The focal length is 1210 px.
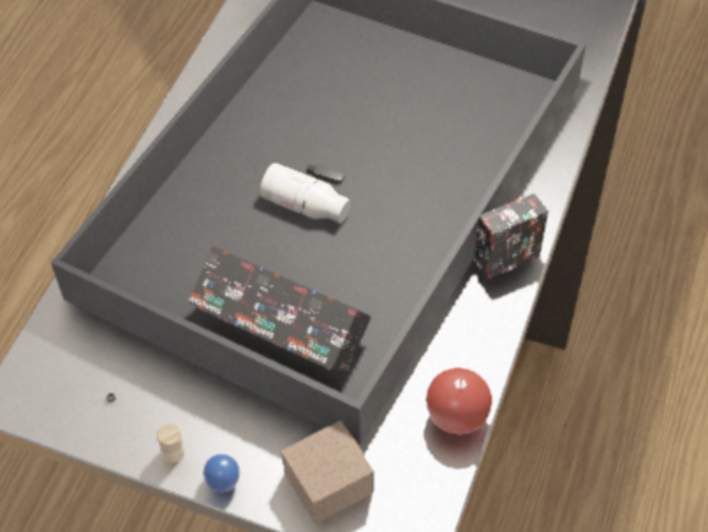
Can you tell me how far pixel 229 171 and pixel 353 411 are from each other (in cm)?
41.9

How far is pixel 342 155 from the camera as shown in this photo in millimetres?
1550

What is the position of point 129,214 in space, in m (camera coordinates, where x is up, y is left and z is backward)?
(0.064, 0.276, -1.475)

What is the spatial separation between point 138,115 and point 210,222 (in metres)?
1.482

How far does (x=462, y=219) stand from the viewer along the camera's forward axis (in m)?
1.486

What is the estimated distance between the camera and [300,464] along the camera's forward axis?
1.239m

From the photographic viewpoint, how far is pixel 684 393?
242.4 cm

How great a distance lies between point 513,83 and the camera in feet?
5.318

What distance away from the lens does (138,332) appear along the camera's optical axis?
4.534ft

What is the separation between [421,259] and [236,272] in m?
0.237

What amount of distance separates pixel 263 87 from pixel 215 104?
0.083 m

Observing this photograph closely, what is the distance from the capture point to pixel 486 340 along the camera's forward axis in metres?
1.385

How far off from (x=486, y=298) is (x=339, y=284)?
0.170 m

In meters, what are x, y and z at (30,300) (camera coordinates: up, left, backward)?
(-0.075, 0.697, -2.570)

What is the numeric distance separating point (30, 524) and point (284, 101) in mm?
1093

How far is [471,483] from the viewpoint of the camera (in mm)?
1281

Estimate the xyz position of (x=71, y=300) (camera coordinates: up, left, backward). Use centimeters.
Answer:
(-4.1, 33.4, -141.2)

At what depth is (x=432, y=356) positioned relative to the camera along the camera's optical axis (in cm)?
137.3
